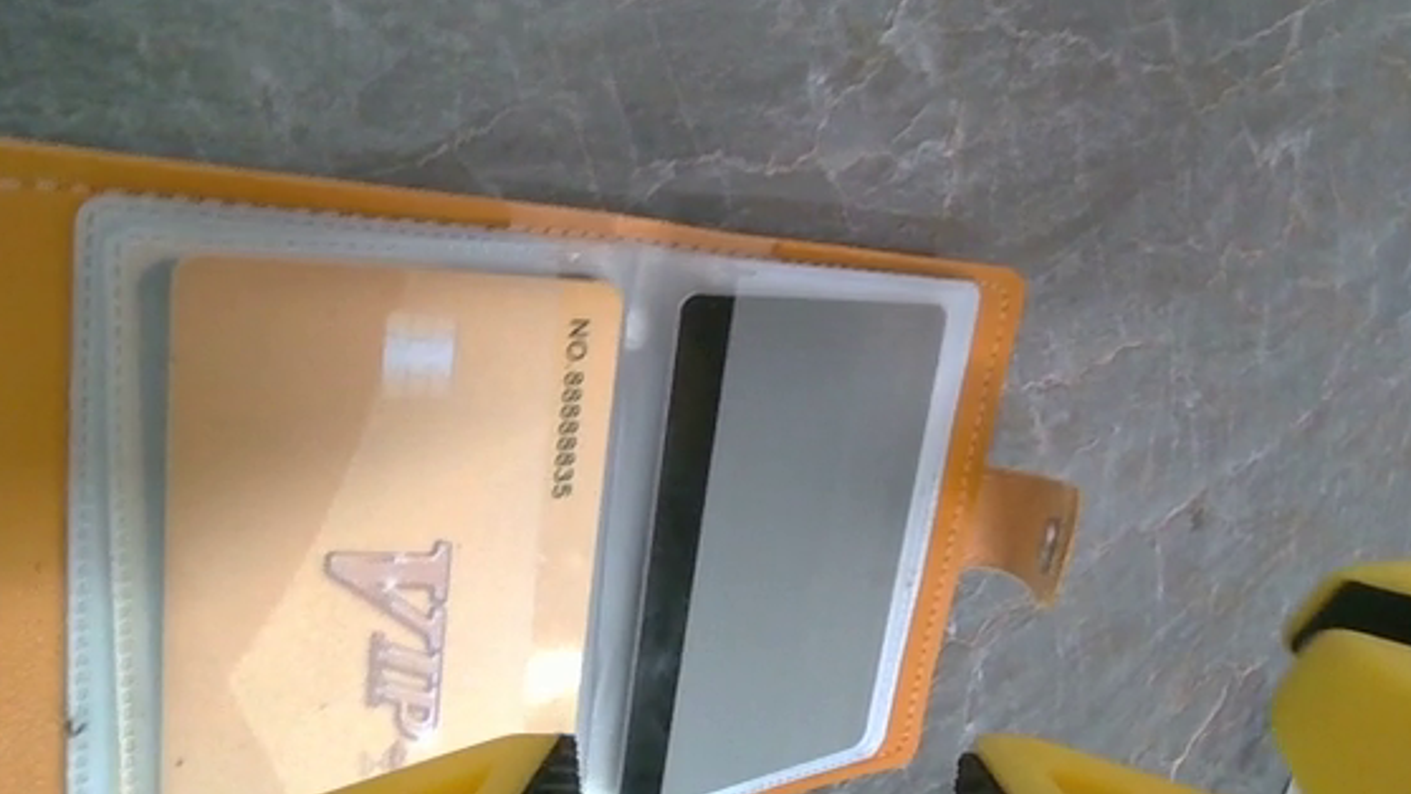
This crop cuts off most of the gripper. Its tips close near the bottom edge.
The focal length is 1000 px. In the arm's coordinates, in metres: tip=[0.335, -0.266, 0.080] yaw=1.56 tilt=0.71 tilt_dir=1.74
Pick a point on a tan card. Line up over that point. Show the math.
Tan card: pixel (393, 428)
Going straight down, the gripper lands at: (501, 567)
Gap right in the picture ≈ -0.011 m
Gap up in the picture ≈ 0.023 m
Picture right, in the arm's axes = (cos(yaw), sin(yaw)) = (cos(1.56), sin(1.56)) = (0.011, 1.000)
Picture up, in the arm's axes = (-sin(yaw), cos(yaw)) = (-1.000, 0.011)
Move = gap right × picture right + gap up × picture up = -0.011 × (0.011, 1.000) + 0.023 × (-1.000, 0.011) = (-0.023, -0.011) m
Target = tip + move = (0.335, -0.266) + (-0.023, -0.011) = (0.312, -0.277) m
Distance to move = √((-0.023)² + (-0.011)²) = 0.025 m
Lined up already (within 0.02 m)? 0.025 ≥ 0.02, so no
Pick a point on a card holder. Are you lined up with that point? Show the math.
Card holder: pixel (67, 534)
Going straight down, the gripper lands at: (501, 567)
Gap right in the picture ≈ -0.046 m
Gap up in the picture ≈ 0.018 m
Picture right, in the arm's axes = (cos(yaw), sin(yaw)) = (cos(1.56), sin(1.56)) = (0.011, 1.000)
Picture up, in the arm's axes = (-sin(yaw), cos(yaw)) = (-1.000, 0.011)
Move = gap right × picture right + gap up × picture up = -0.046 × (0.011, 1.000) + 0.018 × (-1.000, 0.011) = (-0.019, -0.046) m
Target = tip + move = (0.335, -0.266) + (-0.019, -0.046) = (0.316, -0.312) m
Distance to move = √((-0.019)² + (-0.046)²) = 0.050 m
Lined up (within 0.02 m)? 0.050 ≥ 0.02, so no
